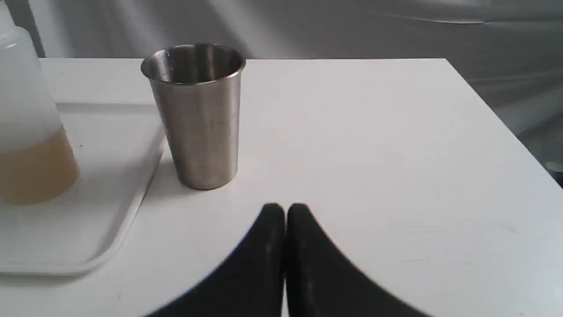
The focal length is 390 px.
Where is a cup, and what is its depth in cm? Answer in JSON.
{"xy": [197, 115], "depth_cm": 33.0}
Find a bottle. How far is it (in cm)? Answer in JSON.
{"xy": [26, 132], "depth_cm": 32.6}
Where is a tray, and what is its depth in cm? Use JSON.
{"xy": [110, 211], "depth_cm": 35.1}
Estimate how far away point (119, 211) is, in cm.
35.3
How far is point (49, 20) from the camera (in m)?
0.85
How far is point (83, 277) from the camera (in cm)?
29.5
